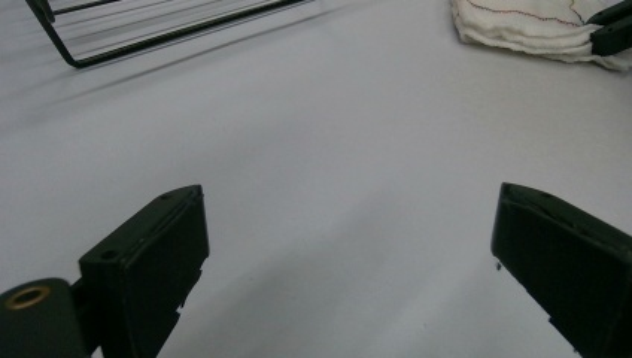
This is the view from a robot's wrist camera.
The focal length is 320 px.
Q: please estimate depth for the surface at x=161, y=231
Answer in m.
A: Looks like 0.069 m.
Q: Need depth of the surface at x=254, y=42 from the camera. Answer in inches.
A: Depth: 9.0 in.
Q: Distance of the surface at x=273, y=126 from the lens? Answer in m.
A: It's about 0.184 m away.
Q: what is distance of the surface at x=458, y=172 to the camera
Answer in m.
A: The surface at x=458, y=172 sits about 0.178 m away.
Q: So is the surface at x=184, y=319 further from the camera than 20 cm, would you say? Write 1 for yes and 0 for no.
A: 0
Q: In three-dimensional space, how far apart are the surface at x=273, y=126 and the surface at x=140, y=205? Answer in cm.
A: roughly 7.9 cm
